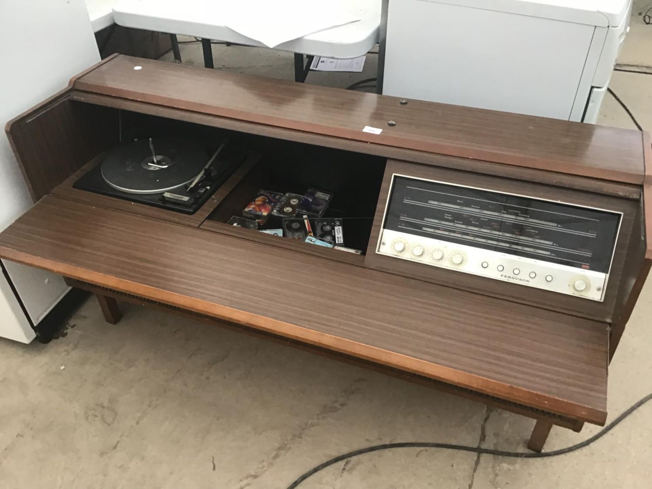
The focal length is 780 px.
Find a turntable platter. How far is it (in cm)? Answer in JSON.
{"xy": [149, 170], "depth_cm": 193.1}
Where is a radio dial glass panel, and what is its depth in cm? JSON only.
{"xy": [501, 235], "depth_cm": 162.1}
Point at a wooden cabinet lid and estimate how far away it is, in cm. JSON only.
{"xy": [376, 113], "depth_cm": 175.4}
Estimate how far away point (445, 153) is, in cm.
163.6
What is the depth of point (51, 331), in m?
2.035
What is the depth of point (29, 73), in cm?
182.3
